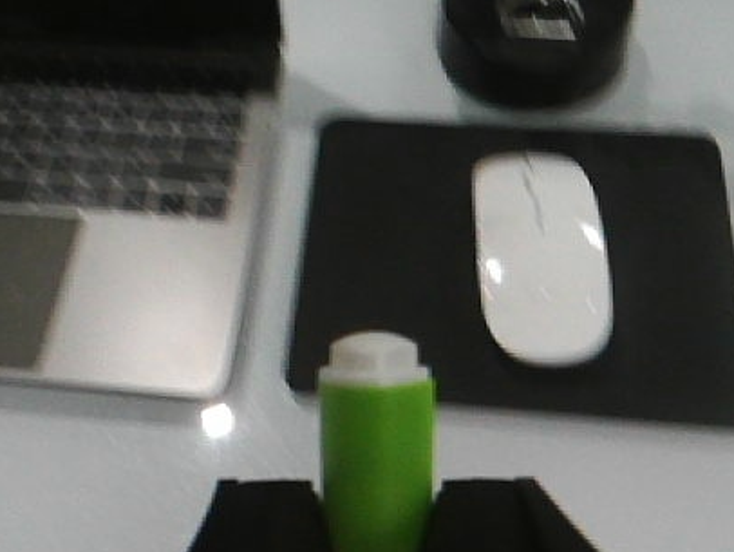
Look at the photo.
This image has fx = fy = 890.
Operator: How far away from the viewer does point (678, 147) sit?
Robot: Approx. 47.2 cm
Operator: which is deeper point (727, 167) or point (499, 288)
Robot: Point (727, 167)
Operator: How far is point (715, 256) from where the picture was taken?
Robot: Approx. 43.3 cm
Operator: Guess how far point (40, 237) is from the lens.
Robot: Approx. 44.1 cm
Operator: Could you tell me how far apart point (727, 167) and point (499, 288) really are?
Robot: Approx. 15.4 cm
Operator: Could you check if point (4, 250) is closer to the camera than 30 cm? Yes or no?
Robot: No
Operator: What distance separates point (4, 250) from point (481, 418)?
Robot: Approx. 24.4 cm
